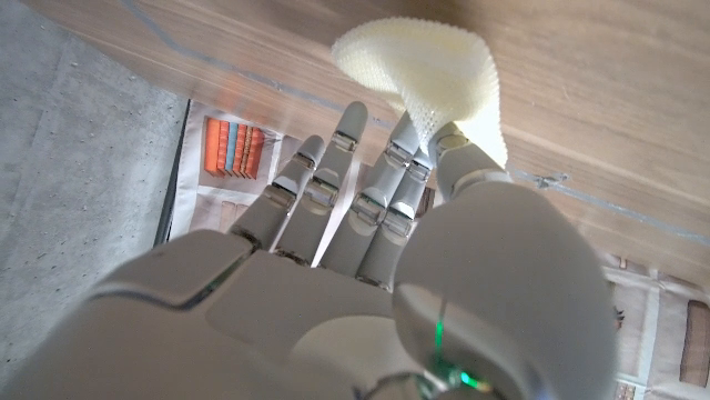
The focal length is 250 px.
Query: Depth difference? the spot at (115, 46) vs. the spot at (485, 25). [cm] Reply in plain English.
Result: About 21.8 centimeters.
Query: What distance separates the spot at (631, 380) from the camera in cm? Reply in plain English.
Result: It's 52.7 centimeters away.
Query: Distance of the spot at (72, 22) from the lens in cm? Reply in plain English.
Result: Its depth is about 29.6 centimeters.
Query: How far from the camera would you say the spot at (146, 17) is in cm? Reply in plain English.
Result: That's 21.4 centimeters.
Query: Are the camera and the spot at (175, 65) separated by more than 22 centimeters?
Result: Yes
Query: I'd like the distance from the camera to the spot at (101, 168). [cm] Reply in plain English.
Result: The camera is 44.9 centimeters from the spot at (101, 168).
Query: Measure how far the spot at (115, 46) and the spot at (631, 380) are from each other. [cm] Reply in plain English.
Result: Looks like 107.0 centimeters.
